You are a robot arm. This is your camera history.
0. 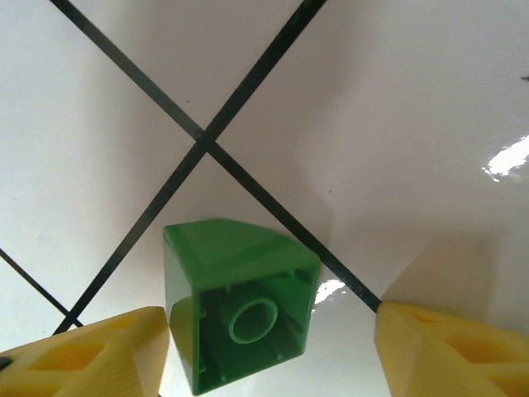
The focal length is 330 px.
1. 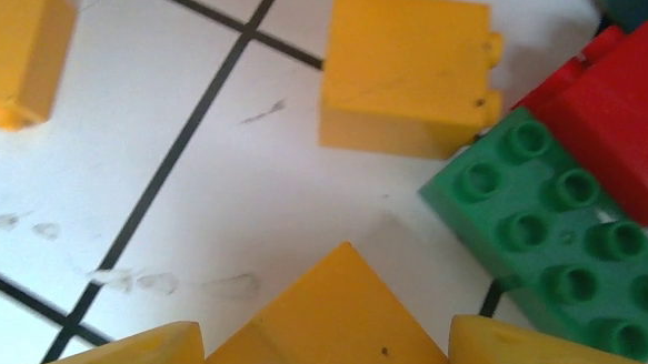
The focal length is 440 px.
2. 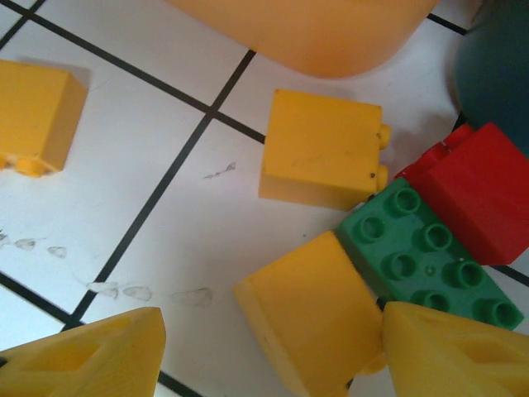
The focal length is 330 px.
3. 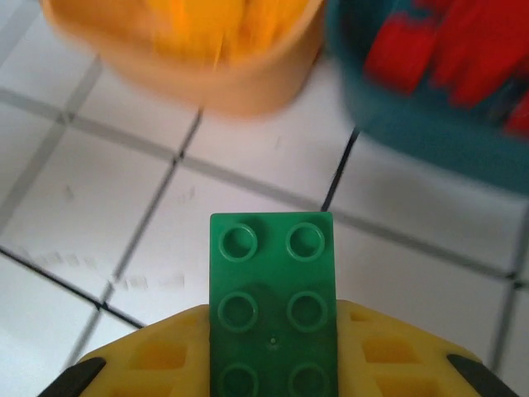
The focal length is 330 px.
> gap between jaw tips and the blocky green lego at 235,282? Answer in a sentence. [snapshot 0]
The straight-line distance between the gripper tips and the blocky green lego at 235,282 is 3.0 centimetres.
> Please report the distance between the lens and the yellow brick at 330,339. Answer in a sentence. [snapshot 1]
Seen from the camera, the yellow brick at 330,339 lies at a depth of 8.6 centimetres.
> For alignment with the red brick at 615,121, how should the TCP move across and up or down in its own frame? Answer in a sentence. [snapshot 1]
In the wrist camera view, aligning the jaws with the red brick at 615,121 takes a move of 6.6 centimetres right and 4.0 centimetres up.
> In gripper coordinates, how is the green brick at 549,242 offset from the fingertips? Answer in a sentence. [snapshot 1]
The displacement from the fingertips to the green brick at 549,242 in the end-effector frame is 5.4 centimetres right, 1.3 centimetres up and 1.9 centimetres forward.
